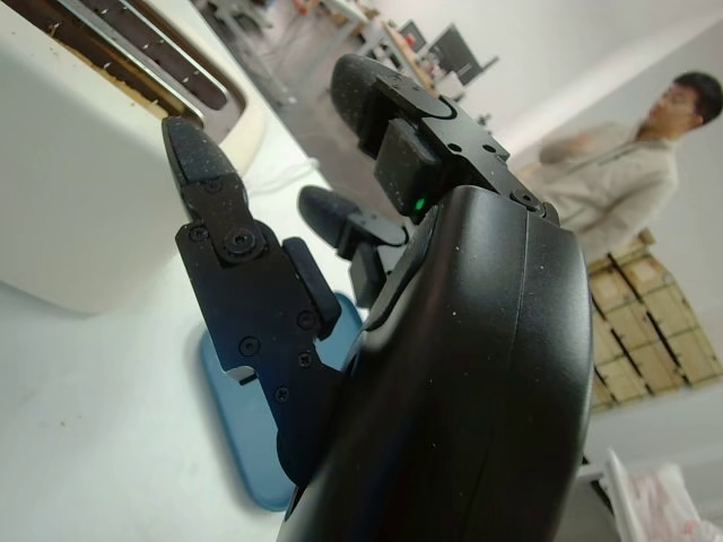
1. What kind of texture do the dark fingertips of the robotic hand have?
A fine, speckled texture
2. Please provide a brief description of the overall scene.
A black robotic hand is positioned above a white surface, beside a cream-coloured toaster and a flat blue object. In the tilted background, a person in a light-coloured top stands in an indoor room with a stack of brown boxes and desks holding monitors.
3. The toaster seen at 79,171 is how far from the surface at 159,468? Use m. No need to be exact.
0.19 m
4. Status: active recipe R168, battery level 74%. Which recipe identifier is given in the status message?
R168
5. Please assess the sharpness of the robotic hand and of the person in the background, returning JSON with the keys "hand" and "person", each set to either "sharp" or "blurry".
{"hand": "sharp", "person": "blurry"}
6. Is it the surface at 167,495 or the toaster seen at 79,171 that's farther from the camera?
The surface at 167,495
